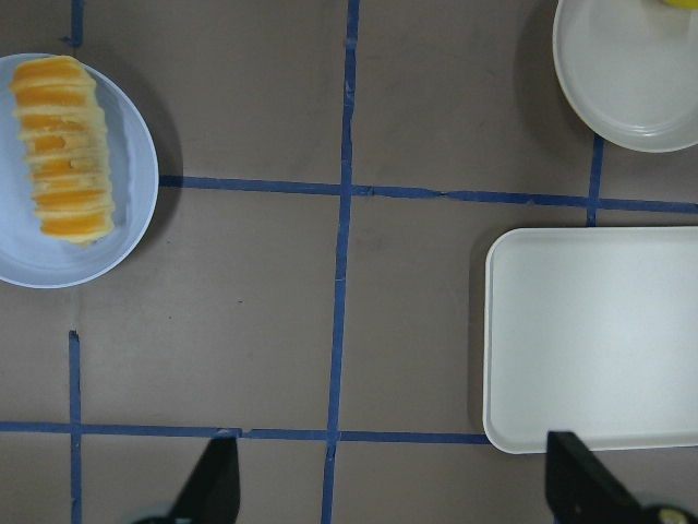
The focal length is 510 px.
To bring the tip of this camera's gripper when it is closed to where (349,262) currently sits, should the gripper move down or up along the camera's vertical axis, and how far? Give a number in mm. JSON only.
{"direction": "up", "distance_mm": 57}

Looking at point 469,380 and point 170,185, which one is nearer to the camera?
point 170,185

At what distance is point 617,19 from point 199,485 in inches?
20.54

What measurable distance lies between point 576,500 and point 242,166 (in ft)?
1.320

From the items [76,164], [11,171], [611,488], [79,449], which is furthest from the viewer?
[79,449]

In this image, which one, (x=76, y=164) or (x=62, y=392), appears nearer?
(x=76, y=164)

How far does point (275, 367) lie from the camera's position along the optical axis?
0.488 m

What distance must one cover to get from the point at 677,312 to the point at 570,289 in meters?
0.113

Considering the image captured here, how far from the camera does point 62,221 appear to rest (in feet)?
1.376

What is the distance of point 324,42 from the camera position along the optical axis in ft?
1.497

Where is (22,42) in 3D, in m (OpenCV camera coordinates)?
(-0.291, -0.194, 0.445)

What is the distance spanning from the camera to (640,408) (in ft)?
1.670

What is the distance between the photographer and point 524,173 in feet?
1.571

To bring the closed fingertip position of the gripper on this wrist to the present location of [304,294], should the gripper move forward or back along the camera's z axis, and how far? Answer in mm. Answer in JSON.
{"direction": "forward", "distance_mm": 321}

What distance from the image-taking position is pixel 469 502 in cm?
51.3

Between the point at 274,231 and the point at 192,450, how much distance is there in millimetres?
227

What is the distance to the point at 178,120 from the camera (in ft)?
1.503

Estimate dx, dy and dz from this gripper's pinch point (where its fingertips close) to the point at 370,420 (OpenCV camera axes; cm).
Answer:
(0.7, 9.8, 33.9)

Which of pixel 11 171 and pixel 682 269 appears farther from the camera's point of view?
pixel 682 269

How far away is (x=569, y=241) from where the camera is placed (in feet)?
1.595

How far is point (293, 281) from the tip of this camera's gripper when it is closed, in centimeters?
32.9

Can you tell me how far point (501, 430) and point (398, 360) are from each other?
126 mm

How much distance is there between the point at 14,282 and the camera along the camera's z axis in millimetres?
438

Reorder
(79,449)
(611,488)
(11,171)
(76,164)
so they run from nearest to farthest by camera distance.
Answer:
1. (611,488)
2. (76,164)
3. (11,171)
4. (79,449)

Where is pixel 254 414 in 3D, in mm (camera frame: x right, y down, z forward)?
(-94, 148, 492)

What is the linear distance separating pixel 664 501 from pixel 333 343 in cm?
38.5

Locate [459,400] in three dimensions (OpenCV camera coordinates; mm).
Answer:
(107, 136, 501)
